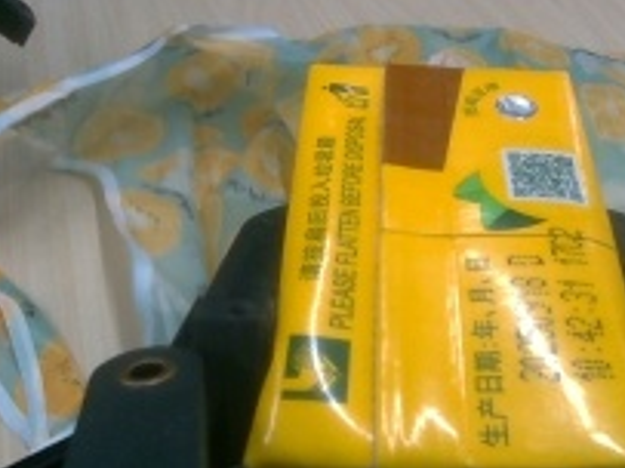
farther of the surface at (81,324) and the carton at (457,315) - the surface at (81,324)
farther of the bag at (173,164) and the surface at (53,4) - the surface at (53,4)
farther of the surface at (389,244) and the surface at (195,140) - the surface at (195,140)
farther of the surface at (475,244) and the surface at (66,118) - the surface at (66,118)
range the carton at (457,315) to the bag at (173,164) - 309 millimetres
depth at the surface at (149,130) - 393 millimetres
